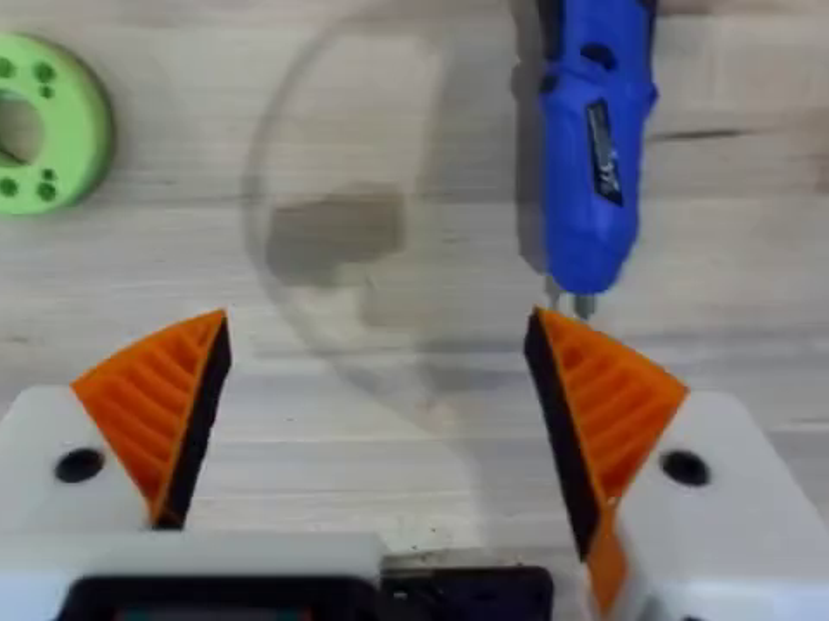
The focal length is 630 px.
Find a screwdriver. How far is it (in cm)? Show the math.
Pixel: (598, 94)
Edges: (542, 159), (640, 158)
Apparent size = √((640 - 542)² + (159 - 158)²) = 98 px
True size ≈ 4.5 cm
Depth = focal length · true size / apparent size = 630 · 4.5 / 98 = 28.9 cm
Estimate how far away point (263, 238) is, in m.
0.34
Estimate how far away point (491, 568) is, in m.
0.41
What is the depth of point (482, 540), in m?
0.41
